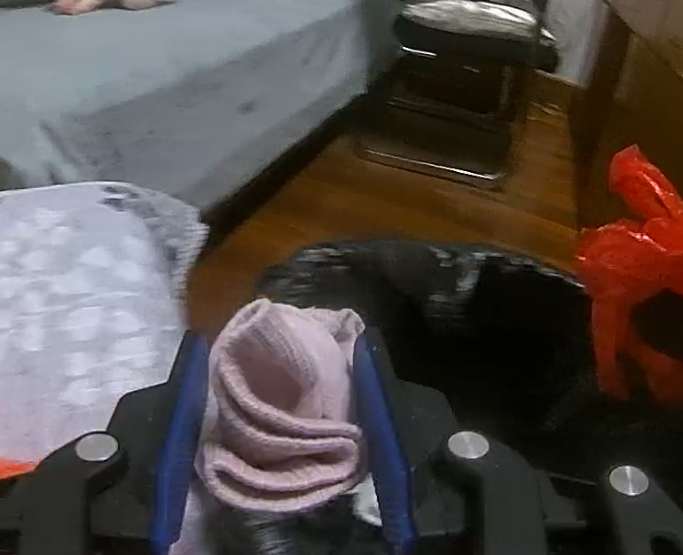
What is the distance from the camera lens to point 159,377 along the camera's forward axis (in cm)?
28.8

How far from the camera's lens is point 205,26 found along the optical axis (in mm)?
980

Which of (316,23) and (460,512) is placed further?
(316,23)

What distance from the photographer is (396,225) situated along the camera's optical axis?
1368 millimetres

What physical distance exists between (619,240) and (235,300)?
3.211ft

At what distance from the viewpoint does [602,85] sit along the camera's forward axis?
5.314ft

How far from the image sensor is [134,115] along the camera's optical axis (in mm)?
746

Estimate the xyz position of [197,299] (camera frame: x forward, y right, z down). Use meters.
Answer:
(1.048, -0.282, 0.046)

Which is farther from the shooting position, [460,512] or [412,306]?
[412,306]

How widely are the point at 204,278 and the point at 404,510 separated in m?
1.063

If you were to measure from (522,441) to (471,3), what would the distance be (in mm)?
1337

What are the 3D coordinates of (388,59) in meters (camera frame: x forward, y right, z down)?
(1.793, 0.175, -0.753)

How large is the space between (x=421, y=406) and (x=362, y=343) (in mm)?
25

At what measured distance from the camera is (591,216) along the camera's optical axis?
137.6cm

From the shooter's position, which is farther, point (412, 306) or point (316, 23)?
point (316, 23)

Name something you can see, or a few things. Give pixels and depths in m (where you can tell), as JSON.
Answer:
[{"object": "red plastic bag", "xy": [649, 247], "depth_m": 0.132}, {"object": "black trash bin", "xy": [459, 274], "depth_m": 0.382}, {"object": "rolled pink sock", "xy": [281, 425]}]

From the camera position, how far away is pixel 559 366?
397mm

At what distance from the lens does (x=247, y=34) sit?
1.023 metres
